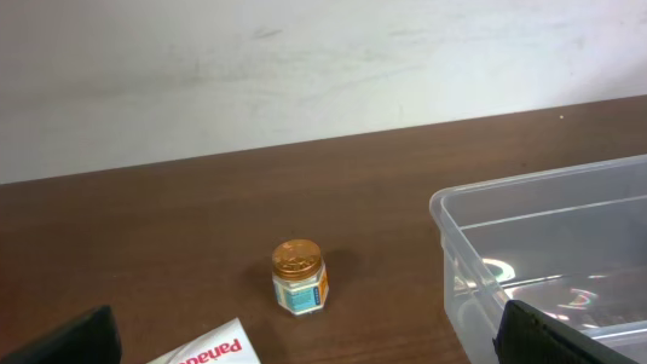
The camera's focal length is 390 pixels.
How far away from the viewer does pixel (386, 185) sit?
A) 223 millimeters B) 102 millimeters C) 1068 millimeters D) 488 millimeters
-> D)
Range to pixel (0, 39)?
A) 544 millimeters B) 67 millimeters C) 270 millimeters D) 134 millimeters
-> A)
What distance separates pixel (168, 157) from the camera?
A) 1109 millimeters B) 373 millimeters C) 643 millimeters
-> C)
From this vantage point, how far off is pixel (100, 177)?
A) 619 millimeters B) 393 millimeters
-> A)
Give the depth of pixel (435, 110) relative to the camera.
A) 637 millimeters B) 2042 millimeters C) 1140 millimeters
-> A)
Find the distance between pixel (61, 81) and the camera.
A) 1266 millimeters B) 2783 millimeters C) 6118 millimeters D) 576 millimeters
-> D)
Give me the depth of pixel (620, 284).
A) 308 millimeters B) 739 millimeters C) 477 millimeters
-> A)
